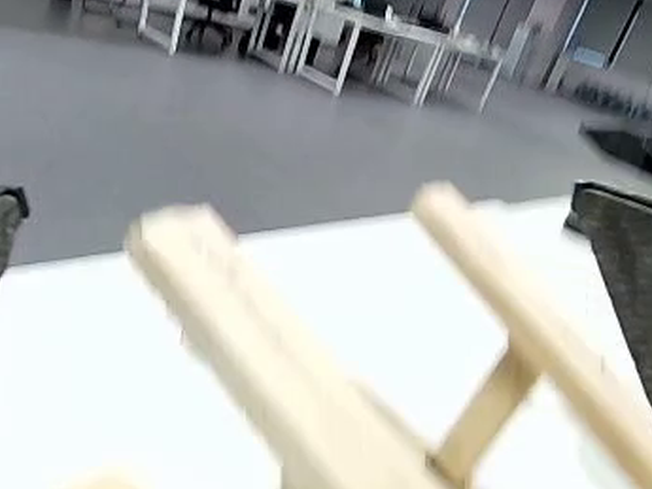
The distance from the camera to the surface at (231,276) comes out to 183 mm.
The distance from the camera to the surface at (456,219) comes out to 219 mm.
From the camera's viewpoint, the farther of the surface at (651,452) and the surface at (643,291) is the surface at (651,452).
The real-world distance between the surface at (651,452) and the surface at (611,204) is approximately 162 mm.
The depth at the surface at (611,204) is 90 mm.
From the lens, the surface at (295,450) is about 162 mm away.
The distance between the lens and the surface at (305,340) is 184 mm.
